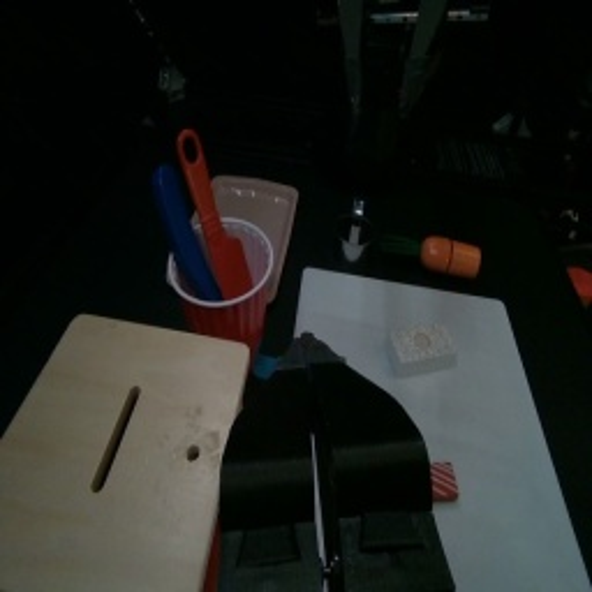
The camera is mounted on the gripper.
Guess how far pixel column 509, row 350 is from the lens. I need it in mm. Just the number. 421
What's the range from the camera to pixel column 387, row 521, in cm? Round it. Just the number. 7
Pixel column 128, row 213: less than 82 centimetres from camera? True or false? true
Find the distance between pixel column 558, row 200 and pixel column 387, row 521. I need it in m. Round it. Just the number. 0.70
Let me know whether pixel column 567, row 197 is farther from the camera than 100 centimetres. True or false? false
